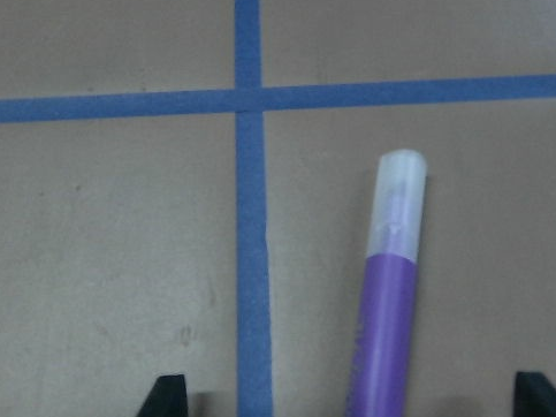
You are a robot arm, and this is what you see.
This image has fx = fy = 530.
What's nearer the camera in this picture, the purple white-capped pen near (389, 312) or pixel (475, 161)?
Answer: the purple white-capped pen near (389, 312)
